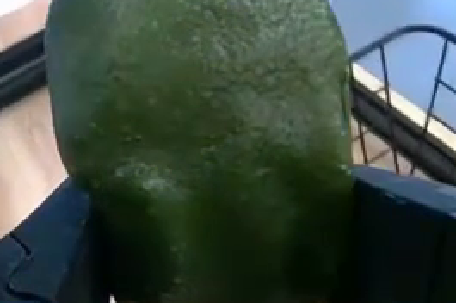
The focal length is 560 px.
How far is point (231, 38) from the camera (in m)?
0.079
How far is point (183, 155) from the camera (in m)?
0.080
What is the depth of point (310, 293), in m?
0.086
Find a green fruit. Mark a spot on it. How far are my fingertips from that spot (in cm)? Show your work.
Where the fingertips would meet: pixel (209, 184), depth ≈ 10.9 cm
Green fruit: pixel (197, 50), depth ≈ 7.9 cm
Ahead = object depth − fingertip depth = 7.9 − 10.9 = -3.0 cm
Right of the fingertips ≈ -0.5 cm
Down from the fingertips ≈ -2.4 cm
Straight-line distance = √(ahead² + right² + down²) = √((-3.0)² + (-0.5)² + (-2.4)²) = 3.9 cm
